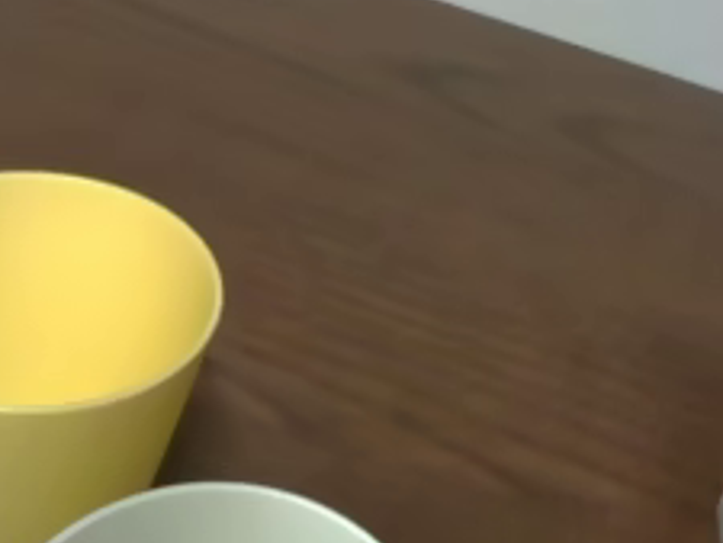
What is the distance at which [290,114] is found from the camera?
47.5 cm

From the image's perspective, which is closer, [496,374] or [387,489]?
[387,489]

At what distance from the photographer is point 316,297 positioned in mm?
382

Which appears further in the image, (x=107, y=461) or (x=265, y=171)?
(x=265, y=171)

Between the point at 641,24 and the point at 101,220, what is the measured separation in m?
0.404

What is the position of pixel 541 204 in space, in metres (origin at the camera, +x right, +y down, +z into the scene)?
(0.081, -0.030, 0.463)

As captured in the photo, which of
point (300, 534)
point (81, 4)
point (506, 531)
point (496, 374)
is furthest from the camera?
point (81, 4)

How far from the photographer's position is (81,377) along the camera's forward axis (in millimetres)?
292

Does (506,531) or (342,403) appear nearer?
(506,531)

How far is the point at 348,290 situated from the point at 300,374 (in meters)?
0.048

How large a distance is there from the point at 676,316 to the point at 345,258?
0.137m

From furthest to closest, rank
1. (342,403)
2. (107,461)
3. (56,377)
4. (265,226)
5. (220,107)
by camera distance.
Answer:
(220,107) > (265,226) > (342,403) > (56,377) > (107,461)

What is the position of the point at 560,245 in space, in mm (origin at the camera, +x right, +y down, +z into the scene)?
(85, -11, 442)

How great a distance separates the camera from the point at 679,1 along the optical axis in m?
0.566

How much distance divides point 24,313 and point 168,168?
0.150m

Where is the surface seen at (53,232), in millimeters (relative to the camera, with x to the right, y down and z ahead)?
(-75, -10, 268)

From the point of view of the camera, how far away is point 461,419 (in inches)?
13.81

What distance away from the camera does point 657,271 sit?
1.452ft

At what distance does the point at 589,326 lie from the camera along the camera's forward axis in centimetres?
40.2

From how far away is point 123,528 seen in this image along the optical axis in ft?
0.661

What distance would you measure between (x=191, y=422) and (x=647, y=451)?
0.499ft

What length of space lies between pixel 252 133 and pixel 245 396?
0.503 feet

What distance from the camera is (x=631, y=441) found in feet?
1.180
